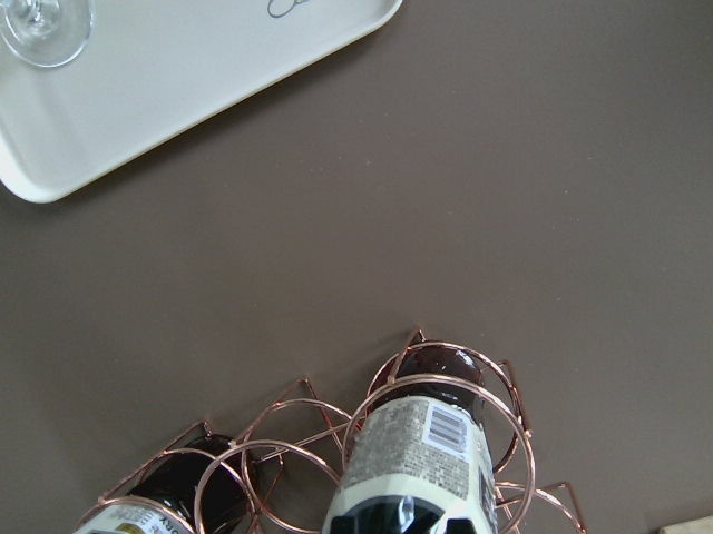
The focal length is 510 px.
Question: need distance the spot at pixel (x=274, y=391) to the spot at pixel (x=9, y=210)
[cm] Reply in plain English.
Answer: That's roughly 23.3 cm.

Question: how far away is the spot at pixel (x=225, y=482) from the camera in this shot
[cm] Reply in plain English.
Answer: I'd say 32.9 cm.

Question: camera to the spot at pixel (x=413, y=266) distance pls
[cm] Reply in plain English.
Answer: The camera is 33.8 cm from the spot at pixel (x=413, y=266).

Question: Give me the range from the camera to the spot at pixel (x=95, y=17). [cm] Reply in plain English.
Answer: The spot at pixel (x=95, y=17) sits about 33.4 cm away.

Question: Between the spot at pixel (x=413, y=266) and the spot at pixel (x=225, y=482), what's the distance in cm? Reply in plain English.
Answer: I get 18.4 cm.

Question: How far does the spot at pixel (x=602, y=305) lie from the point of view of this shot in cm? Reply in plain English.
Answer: I'd estimate 32.6 cm.

